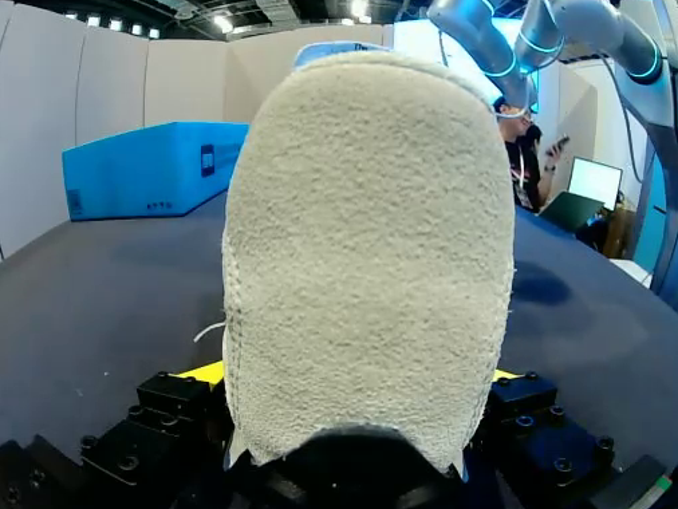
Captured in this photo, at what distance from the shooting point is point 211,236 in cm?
30.6

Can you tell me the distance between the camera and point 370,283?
0.171ft

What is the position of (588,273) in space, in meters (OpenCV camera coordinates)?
(0.304, 0.024, 0.245)

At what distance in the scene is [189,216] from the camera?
37.6 cm

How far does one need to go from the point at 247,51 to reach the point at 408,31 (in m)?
1.46

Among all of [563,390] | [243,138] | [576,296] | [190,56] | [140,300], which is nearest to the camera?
[563,390]

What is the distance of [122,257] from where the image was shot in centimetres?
24.3

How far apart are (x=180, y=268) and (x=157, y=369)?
0.415 ft

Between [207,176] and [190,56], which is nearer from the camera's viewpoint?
[207,176]

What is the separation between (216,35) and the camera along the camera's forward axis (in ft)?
13.16

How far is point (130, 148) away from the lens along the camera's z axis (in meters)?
0.32

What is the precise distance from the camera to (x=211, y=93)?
212.3 centimetres

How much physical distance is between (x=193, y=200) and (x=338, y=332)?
434mm

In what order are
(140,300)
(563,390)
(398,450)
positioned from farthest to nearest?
(140,300)
(563,390)
(398,450)

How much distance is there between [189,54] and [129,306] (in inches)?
108.40

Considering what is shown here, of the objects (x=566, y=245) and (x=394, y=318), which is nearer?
(x=394, y=318)

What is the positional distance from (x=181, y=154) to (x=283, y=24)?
5731mm

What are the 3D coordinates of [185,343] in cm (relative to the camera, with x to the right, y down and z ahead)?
(-9.2, 5.3, 14.6)

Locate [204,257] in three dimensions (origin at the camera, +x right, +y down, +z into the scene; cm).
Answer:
(-13.1, 0.3, 25.4)

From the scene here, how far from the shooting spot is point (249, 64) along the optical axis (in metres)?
2.08

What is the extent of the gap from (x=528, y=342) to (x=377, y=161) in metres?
0.17

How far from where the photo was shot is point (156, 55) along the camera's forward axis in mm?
1606

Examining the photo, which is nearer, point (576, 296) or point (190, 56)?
point (576, 296)
